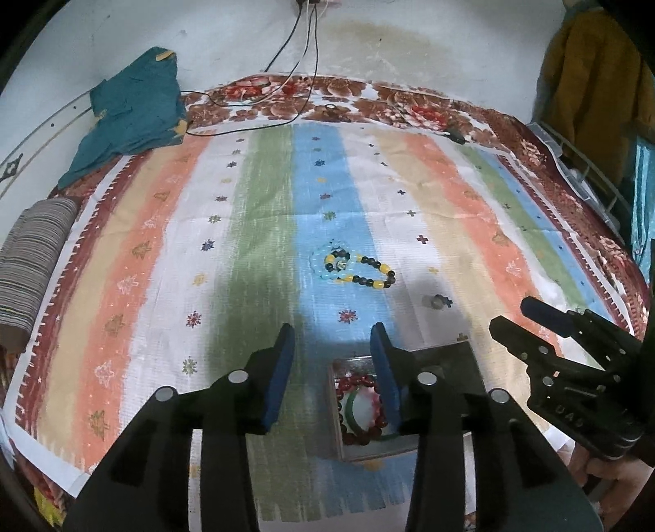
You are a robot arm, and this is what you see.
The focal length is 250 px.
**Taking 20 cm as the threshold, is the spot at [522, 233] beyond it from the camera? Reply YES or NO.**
YES

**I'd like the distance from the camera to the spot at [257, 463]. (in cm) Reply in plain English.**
Measured from the camera, the spot at [257, 463] is 18.1 cm away.

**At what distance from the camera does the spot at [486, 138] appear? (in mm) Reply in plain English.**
The spot at [486, 138] sits 756 mm from the camera.

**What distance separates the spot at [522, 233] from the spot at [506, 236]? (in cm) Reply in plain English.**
A string stretched from the spot at [522, 233] to the spot at [506, 236] would measure 8.2 cm.

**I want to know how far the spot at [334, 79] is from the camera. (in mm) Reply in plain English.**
Measured from the camera, the spot at [334, 79] is 755 mm away.

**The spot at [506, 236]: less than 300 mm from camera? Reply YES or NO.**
NO

